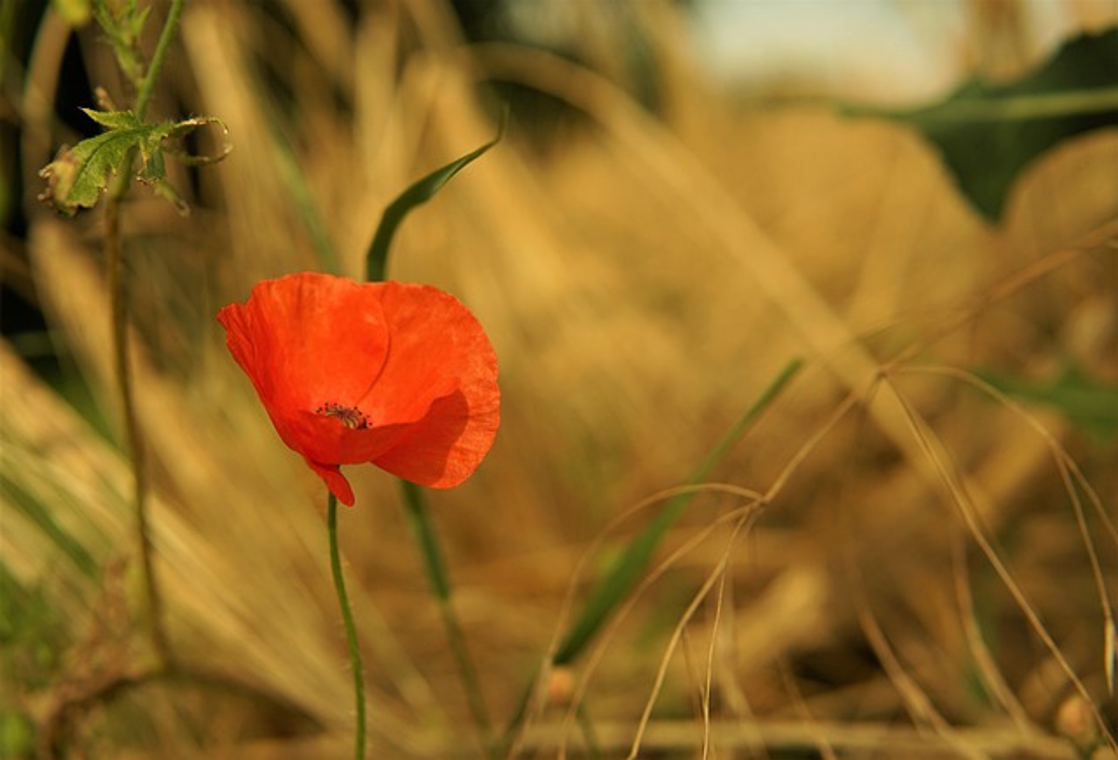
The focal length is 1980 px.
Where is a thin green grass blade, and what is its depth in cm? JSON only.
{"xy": [655, 535], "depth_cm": 54.0}
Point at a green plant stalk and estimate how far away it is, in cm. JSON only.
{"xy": [130, 414], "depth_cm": 49.9}
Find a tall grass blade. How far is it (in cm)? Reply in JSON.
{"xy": [413, 201], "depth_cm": 49.9}
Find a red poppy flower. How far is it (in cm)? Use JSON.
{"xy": [367, 374], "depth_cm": 43.0}
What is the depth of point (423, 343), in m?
0.43
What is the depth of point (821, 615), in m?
0.81
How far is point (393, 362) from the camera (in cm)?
42.9
